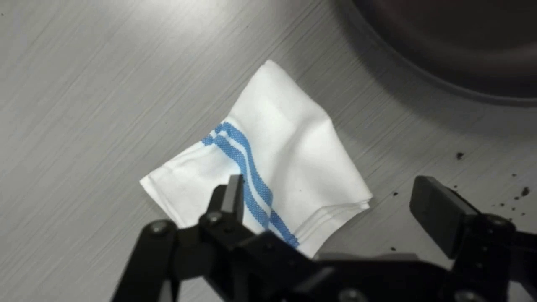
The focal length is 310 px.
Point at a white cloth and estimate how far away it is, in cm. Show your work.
Location: (275, 144)
Endpoints: (214, 129), (322, 243)
Apparent span = √((322 − 214)² + (243 − 129)²) = 157 px
True span ≈ 13.8 cm
Depth = focal length × true span ÷ apparent span = 310 × 13.8 ÷ 157 = 27.2 cm
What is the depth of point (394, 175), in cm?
27.7
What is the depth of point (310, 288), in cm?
7.6
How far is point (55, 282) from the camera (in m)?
0.313
